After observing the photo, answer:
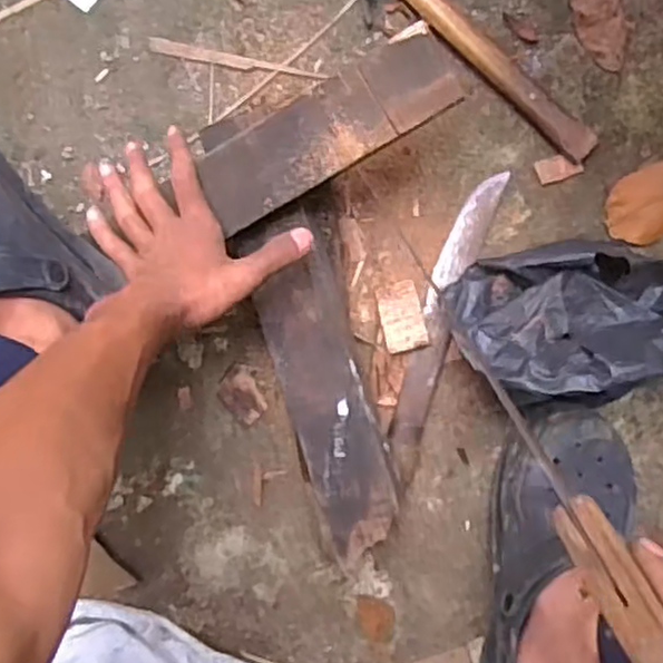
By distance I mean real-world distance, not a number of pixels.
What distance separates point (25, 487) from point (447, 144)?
19.09 inches

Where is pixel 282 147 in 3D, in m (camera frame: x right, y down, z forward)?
(-0.035, -0.131, 0.552)

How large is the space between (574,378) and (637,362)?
0.05 m

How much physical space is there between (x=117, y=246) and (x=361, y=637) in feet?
1.38

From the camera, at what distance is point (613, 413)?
0.71 metres

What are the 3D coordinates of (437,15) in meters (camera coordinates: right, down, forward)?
(0.088, -0.264, 0.640)

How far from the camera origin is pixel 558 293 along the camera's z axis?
62.9 cm

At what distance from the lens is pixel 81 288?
20.61 inches

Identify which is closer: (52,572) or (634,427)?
(52,572)

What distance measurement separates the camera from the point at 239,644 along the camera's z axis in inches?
28.81

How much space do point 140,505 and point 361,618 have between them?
0.23m

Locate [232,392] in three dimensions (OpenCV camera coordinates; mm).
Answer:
(-87, 54, 703)

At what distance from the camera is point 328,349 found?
2.009 feet

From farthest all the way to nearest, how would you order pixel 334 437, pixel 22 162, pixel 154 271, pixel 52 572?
1. pixel 22 162
2. pixel 334 437
3. pixel 154 271
4. pixel 52 572

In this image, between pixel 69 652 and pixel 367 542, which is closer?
pixel 367 542

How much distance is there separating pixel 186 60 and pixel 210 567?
1.473 ft

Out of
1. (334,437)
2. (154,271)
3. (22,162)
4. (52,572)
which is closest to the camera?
(52,572)

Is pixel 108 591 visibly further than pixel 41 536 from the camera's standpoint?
Yes

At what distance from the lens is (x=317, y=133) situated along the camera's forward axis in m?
0.55

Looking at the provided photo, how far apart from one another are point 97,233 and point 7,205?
0.09 m

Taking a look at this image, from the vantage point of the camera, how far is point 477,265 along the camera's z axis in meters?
0.65

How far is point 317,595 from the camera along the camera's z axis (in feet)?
2.40

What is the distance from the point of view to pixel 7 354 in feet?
1.53
